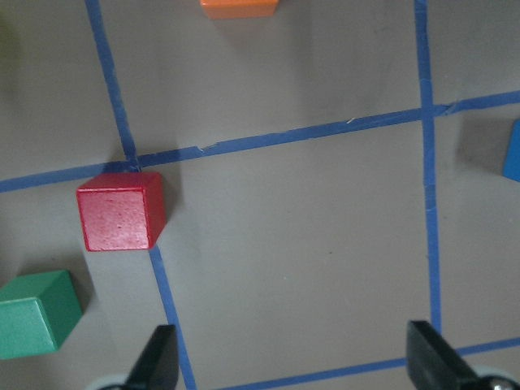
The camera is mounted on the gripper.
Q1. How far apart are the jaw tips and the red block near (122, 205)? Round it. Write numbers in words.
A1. sixteen centimetres

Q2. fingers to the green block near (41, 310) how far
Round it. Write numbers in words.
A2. twenty-two centimetres

